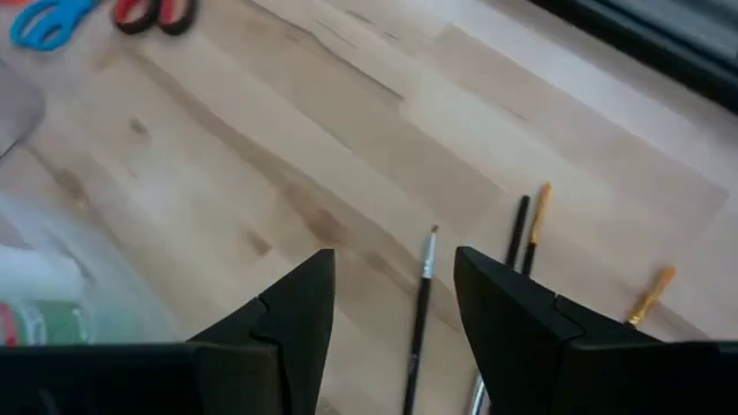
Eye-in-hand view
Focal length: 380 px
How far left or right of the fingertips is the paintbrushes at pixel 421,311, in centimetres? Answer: It's 2.3 centimetres to the right.
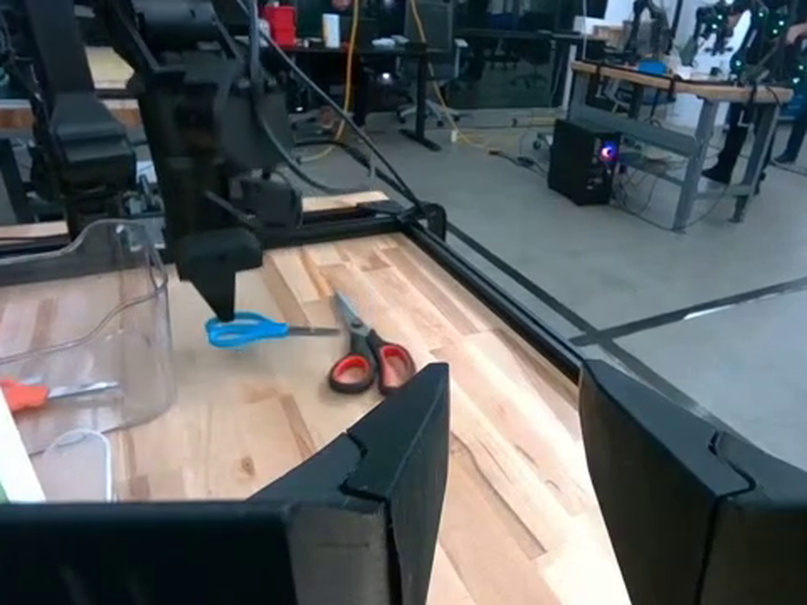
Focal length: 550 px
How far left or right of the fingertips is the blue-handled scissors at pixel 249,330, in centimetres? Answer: It's 21.3 centimetres to the left.
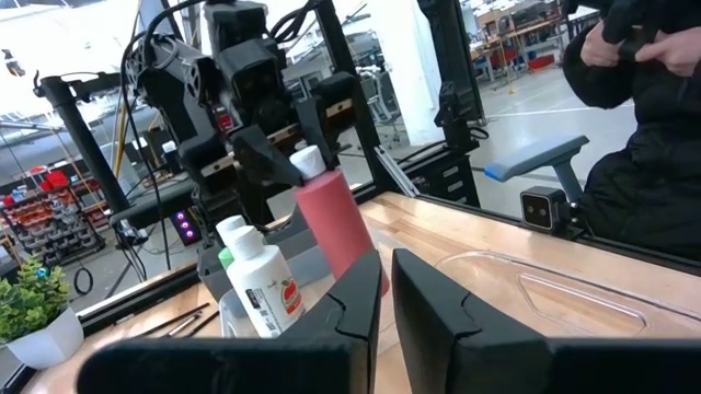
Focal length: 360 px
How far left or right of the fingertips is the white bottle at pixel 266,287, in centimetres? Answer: It's 9.1 centimetres to the left.
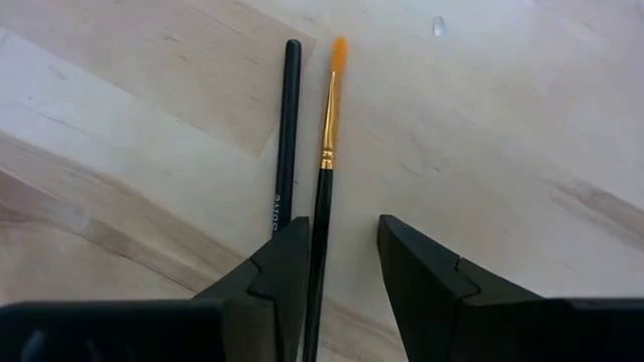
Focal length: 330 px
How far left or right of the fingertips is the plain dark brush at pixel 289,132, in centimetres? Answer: It's 2.1 centimetres to the left.
